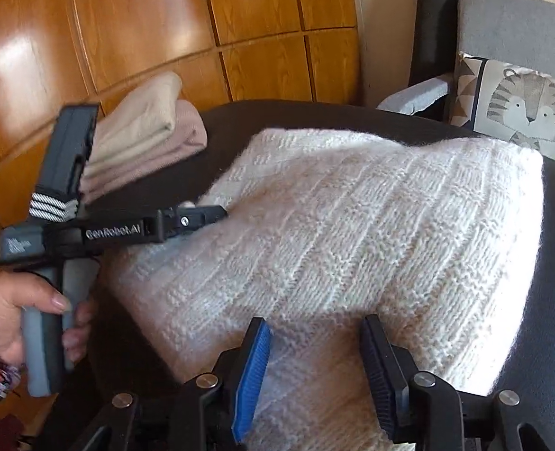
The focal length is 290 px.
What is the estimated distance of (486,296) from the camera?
0.102m

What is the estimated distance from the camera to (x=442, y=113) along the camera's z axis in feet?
2.504

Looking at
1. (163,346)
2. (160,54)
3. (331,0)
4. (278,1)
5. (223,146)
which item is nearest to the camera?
(163,346)

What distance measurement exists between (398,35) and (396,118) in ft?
3.074

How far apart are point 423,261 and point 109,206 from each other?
1.442 ft

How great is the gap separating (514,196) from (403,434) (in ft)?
0.502

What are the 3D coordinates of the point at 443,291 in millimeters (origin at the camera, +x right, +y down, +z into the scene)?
(71, 28, 109)

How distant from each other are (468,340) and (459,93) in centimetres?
83.5

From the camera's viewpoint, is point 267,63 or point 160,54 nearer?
point 160,54

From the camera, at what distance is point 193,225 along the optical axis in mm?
179

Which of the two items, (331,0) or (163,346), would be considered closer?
(163,346)

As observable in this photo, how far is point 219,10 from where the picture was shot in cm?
70.5

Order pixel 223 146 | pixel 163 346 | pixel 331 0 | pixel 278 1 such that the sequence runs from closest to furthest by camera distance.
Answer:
pixel 163 346 < pixel 223 146 < pixel 278 1 < pixel 331 0

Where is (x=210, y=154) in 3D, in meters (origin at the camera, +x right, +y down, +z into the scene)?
(-0.111, -0.116, 0.459)

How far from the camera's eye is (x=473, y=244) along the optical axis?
11.8 centimetres

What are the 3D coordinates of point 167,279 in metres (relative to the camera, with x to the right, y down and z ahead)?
(-0.065, 0.030, 0.161)

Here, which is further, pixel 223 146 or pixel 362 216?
pixel 223 146

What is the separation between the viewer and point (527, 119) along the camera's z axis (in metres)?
0.504

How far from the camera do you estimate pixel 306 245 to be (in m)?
0.149

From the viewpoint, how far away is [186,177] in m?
0.409

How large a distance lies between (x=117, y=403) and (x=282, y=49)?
110.5 centimetres

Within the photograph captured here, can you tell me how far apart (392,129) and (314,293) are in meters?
0.360

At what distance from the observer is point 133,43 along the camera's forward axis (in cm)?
58.8
